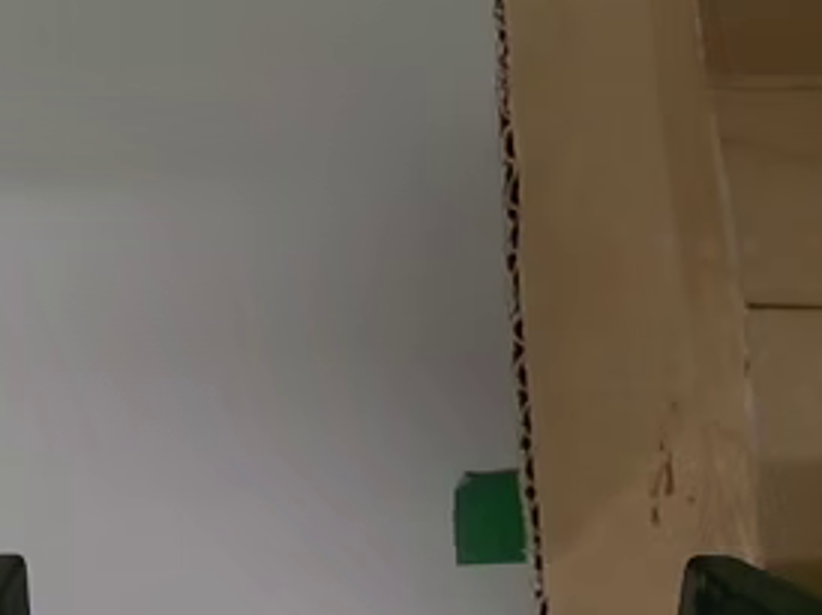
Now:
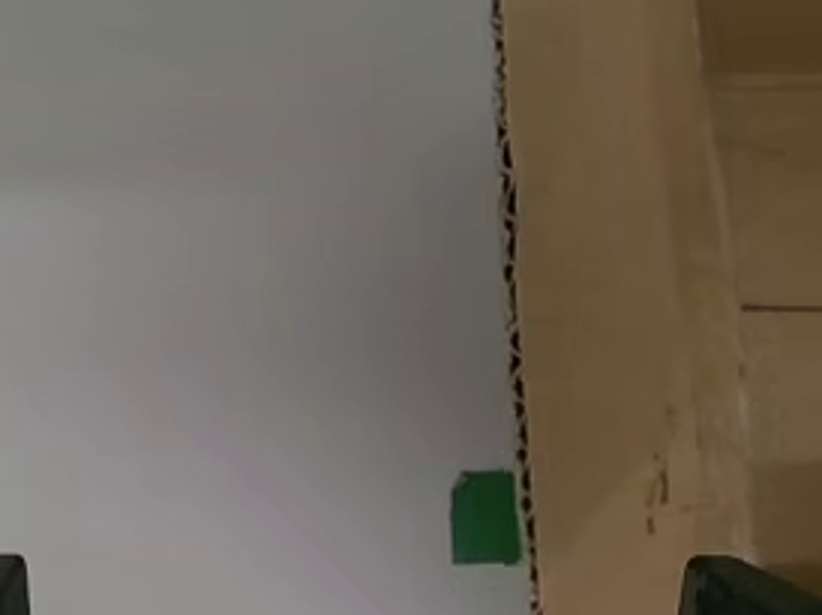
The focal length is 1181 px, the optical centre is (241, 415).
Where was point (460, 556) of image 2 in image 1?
[464, 557]
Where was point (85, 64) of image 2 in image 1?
[89, 64]
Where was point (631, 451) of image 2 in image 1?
[635, 443]
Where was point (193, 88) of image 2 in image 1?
[196, 88]
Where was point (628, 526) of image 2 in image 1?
[633, 518]
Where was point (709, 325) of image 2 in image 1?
[713, 319]
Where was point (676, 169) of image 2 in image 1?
[680, 164]
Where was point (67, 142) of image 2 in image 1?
[71, 142]
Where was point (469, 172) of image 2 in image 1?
[472, 172]
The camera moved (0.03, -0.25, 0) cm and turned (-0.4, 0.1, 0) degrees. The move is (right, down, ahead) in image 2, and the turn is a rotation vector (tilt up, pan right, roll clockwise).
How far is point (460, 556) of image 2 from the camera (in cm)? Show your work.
Same point in image 1: (464, 557)
Lens distortion: small
Corrected for the turn = (464, 557) rotated by (0.4, -0.1, 0) degrees = (462, 549)
Parallax in y = 549 - 556 = -7 px, too small to triangulate
Depth by eye ≈ 32.1 cm
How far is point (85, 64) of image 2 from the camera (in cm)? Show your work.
Same point in image 1: (89, 64)
Lens distortion: small
Corrected for the turn = (89, 64) rotated by (0.4, -0.1, 0) degrees = (87, 55)
Parallax in y = 55 - 64 = -9 px, too small to triangulate
Depth by eye ≈ 33.6 cm
